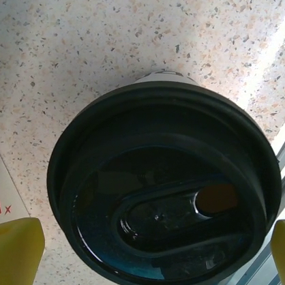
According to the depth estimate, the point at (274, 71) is 18.2 cm from the camera.
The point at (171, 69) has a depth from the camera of 18.7 cm.
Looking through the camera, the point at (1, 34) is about 18.8 cm away.
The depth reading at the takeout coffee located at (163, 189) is 8.8 cm.
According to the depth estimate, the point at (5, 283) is 7.6 cm from the camera.
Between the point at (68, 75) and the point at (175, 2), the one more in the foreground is the point at (175, 2).
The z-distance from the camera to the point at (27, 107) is 21.0 cm.
